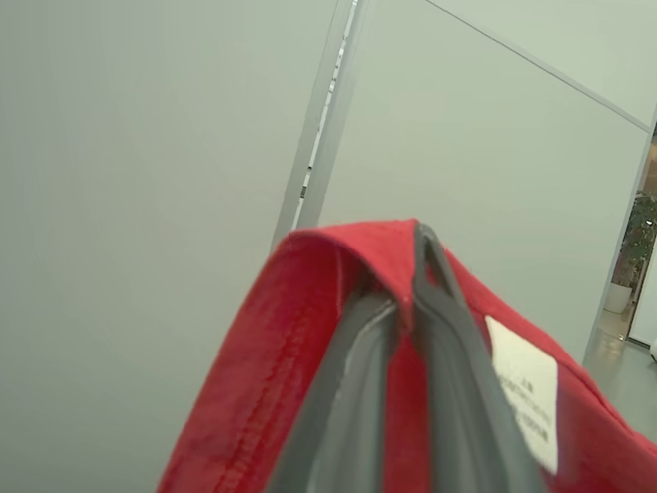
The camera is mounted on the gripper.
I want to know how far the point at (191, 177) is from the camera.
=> 0.665 metres
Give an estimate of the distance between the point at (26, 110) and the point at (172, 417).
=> 0.524 metres
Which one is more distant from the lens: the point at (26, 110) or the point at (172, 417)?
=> the point at (172, 417)
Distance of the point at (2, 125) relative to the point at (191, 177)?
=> 0.234 metres
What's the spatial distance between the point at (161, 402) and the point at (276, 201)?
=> 0.392 metres
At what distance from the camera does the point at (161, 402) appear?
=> 0.738 metres
